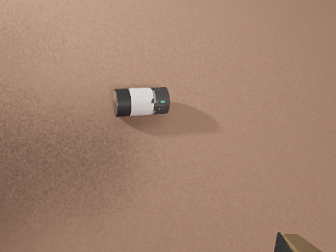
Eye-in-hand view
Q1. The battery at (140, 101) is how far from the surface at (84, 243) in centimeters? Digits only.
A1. 13.3

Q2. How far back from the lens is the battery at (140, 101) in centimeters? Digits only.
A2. 31.6

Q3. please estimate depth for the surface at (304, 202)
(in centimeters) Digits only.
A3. 33.9

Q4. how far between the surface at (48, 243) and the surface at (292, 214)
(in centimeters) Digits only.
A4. 22.1

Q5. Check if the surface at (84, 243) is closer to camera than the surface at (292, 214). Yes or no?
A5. yes

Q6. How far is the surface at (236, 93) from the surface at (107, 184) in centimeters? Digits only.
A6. 17.5

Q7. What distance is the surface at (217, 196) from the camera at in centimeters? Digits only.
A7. 31.8

